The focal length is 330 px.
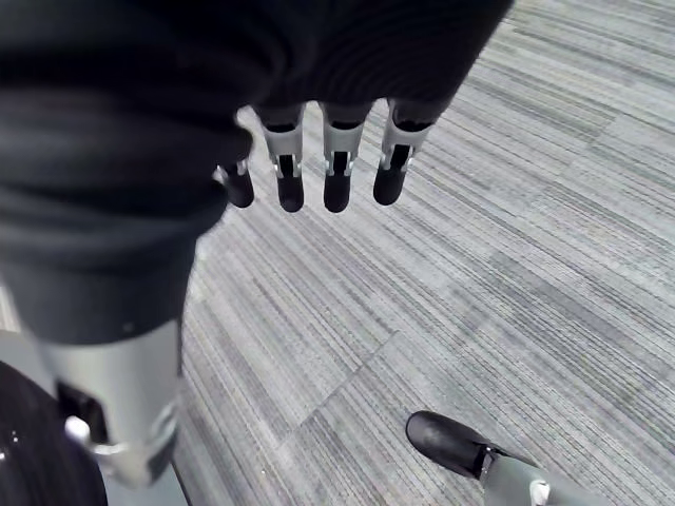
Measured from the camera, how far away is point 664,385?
1.443ft

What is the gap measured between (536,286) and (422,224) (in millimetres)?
216

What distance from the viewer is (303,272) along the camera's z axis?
0.668 meters

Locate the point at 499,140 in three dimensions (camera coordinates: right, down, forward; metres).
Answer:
(0.334, -0.259, 0.653)

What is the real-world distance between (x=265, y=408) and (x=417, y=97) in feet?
1.948

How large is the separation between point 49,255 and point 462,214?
2.085 feet

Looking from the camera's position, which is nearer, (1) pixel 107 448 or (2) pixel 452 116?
(1) pixel 107 448

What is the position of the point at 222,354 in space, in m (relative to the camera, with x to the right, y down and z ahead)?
(-0.215, 0.165, 0.657)

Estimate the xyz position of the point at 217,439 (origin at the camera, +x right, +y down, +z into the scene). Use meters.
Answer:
(-0.201, 0.299, 0.592)

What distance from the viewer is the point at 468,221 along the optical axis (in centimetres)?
60.5

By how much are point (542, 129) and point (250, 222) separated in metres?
0.632

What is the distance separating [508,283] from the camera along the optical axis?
21.49 inches

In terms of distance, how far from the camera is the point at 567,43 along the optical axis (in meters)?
0.696

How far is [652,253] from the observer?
504 mm

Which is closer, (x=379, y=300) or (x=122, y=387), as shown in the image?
(x=122, y=387)

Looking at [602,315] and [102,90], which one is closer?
[102,90]

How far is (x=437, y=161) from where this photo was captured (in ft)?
2.207

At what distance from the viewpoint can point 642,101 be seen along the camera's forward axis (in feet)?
1.967

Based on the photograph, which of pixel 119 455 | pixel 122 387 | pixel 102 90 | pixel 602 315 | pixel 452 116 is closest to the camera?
pixel 102 90

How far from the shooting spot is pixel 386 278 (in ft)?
1.994

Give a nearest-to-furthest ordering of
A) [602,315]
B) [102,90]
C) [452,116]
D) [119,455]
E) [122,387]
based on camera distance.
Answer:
[102,90] → [122,387] → [119,455] → [602,315] → [452,116]

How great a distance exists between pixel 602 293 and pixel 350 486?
48.3 cm

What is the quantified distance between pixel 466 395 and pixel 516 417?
69mm
